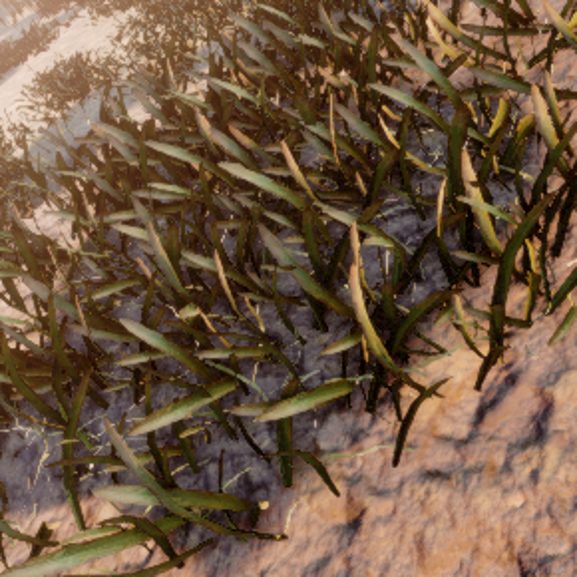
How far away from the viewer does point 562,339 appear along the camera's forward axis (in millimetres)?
2602

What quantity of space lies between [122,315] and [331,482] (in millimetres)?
2695

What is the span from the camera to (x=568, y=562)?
2.07m

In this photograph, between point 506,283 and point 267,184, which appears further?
point 267,184

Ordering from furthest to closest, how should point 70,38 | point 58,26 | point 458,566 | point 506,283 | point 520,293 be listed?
point 58,26
point 70,38
point 520,293
point 506,283
point 458,566

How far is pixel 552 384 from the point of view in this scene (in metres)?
2.50

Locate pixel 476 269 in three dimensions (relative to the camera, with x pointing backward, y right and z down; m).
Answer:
(-3.06, 0.95, -0.10)

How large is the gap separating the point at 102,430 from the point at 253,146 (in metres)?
2.11

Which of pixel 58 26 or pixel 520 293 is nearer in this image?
pixel 520 293

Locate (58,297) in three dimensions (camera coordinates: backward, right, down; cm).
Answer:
(-427, -134, 2)

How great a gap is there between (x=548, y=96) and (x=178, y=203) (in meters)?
3.21

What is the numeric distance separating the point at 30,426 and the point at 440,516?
3.08 meters

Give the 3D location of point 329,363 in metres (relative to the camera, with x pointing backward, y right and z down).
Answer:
(-3.38, 0.24, 0.37)

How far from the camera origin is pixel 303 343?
356 cm

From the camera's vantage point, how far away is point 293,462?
3.09 meters

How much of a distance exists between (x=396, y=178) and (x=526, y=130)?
119 cm

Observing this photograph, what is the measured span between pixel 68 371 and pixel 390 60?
2.89 meters

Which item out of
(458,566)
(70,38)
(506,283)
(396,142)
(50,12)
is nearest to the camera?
(458,566)

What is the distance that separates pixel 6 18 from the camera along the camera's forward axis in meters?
18.6

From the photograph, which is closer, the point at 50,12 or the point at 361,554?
the point at 361,554

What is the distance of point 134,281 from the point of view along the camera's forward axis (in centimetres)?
490

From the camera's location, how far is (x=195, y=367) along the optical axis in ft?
11.9

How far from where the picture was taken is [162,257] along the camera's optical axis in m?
3.84
